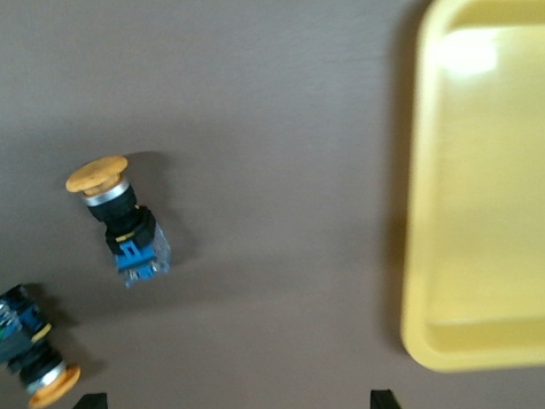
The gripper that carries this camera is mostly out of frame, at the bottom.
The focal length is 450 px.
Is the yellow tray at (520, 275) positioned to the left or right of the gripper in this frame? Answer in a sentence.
In this image, the yellow tray at (520, 275) sits on the gripper's right.
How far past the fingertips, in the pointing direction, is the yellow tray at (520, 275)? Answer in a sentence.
In the gripper's forward direction, the gap from the tips to the yellow tray at (520, 275) measures 17.9 cm.
